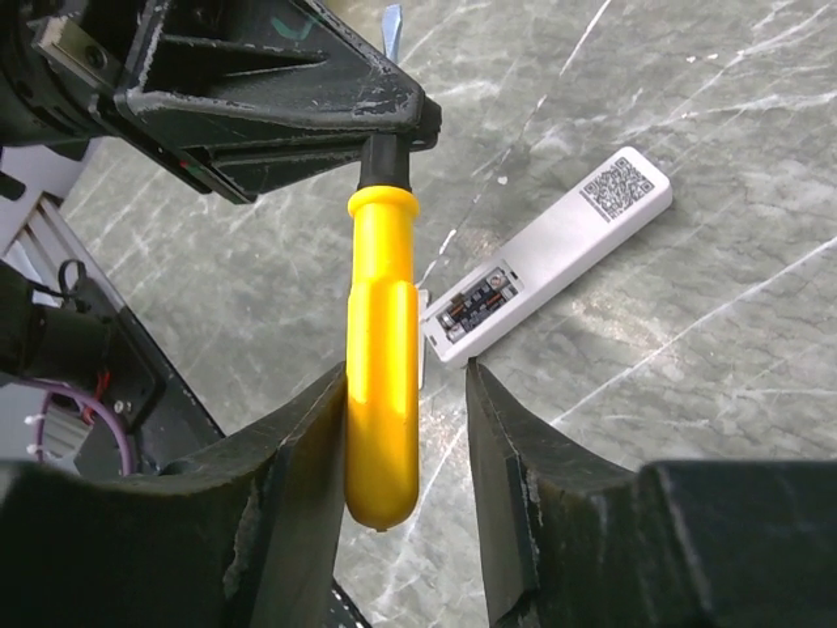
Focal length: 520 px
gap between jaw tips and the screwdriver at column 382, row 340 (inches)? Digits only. 1.2
